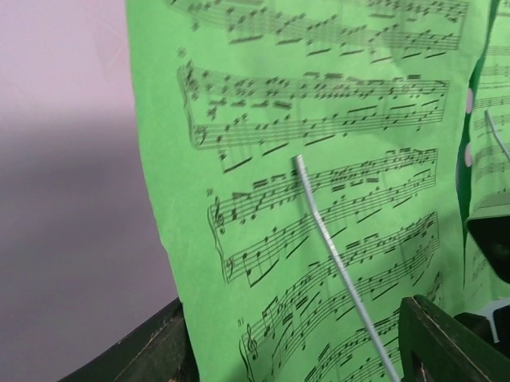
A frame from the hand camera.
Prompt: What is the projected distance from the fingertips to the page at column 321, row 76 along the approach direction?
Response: Approx. 7.2 centimeters.

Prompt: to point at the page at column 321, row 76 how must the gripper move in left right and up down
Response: 0.7 centimeters to the right and 5.2 centimeters up.

